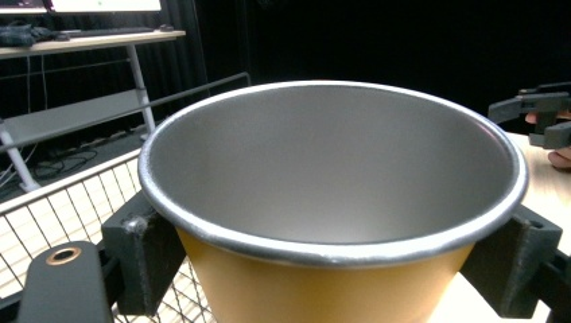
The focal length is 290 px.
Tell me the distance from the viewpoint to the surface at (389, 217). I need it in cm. 9.9 centimetres
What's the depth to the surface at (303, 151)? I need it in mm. 101 millimetres
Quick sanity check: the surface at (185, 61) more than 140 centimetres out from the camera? Yes
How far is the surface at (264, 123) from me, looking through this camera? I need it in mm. 93 millimetres
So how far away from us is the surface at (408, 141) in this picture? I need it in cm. 8.5 centimetres
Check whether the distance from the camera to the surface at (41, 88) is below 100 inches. Yes
